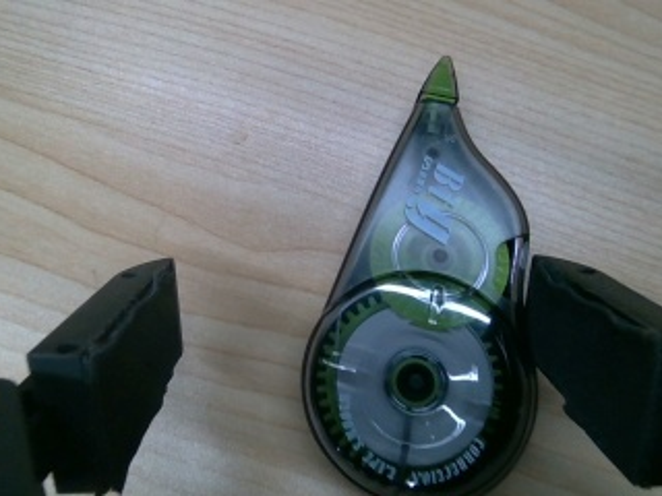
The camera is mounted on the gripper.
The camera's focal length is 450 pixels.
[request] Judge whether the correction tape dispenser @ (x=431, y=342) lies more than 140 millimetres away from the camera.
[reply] no
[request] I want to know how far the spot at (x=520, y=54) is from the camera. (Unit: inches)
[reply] I'd estimate 5.0 inches.
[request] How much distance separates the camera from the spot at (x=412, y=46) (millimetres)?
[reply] Depth: 127 millimetres.
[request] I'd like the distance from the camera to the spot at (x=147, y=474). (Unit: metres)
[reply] I'd estimate 0.105 metres.
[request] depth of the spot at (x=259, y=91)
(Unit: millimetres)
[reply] The spot at (x=259, y=91) sits about 125 millimetres away.
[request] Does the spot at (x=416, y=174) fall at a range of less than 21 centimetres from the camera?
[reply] yes
